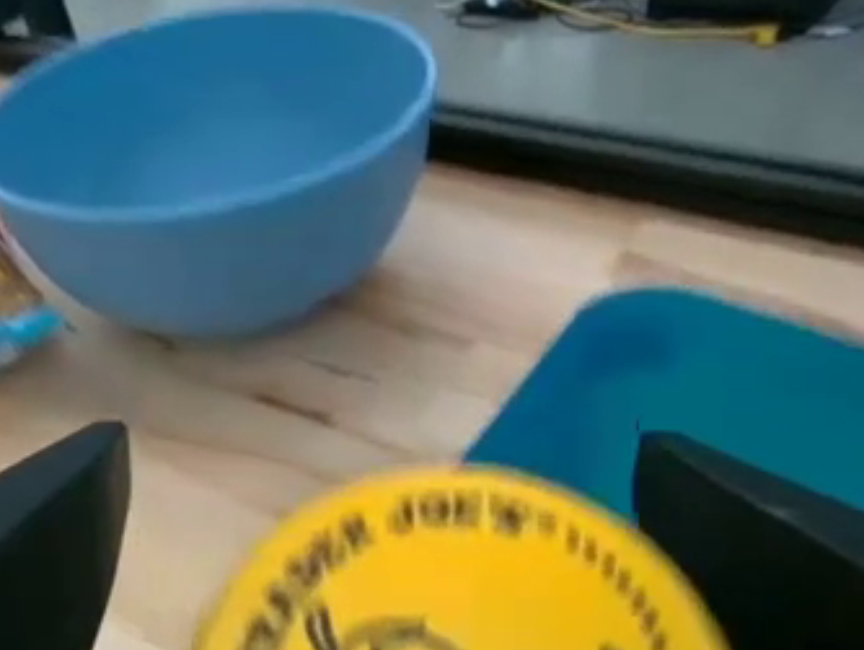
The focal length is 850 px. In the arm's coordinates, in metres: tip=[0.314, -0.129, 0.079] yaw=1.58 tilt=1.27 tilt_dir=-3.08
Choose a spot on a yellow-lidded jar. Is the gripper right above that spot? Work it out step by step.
Yellow-lidded jar: at (464, 633)
Going straight down, the gripper lands: below the image
Error right in the image ~ 0.005 m
Error up in the image ~ -0.035 m (as if seen from straight overhead; perspective puts the point's pixel above the landing spot)
Image right, in the arm's axes = (cos(yaw), sin(yaw)) = (cos(1.58), sin(1.58)) = (-0.009, 1.000)
Image up, in the arm's axes = (-sin(yaw), cos(yaw)) = (-1.000, -0.009)
Move = error right * image right + error up * image up = 0.005 * (-0.009, 1.000) + (-0.035) * (-1.000, -0.009) = (0.035, 0.005) m
Target = tip + move = (0.314, -0.129) + (0.035, 0.005) = (0.349, -0.124) m
Length of the move = sqrt(0.035**2 + 0.005**2) = 0.035 m
Lined up (within 0.02 m)? 0.035 >= 0.02, so no
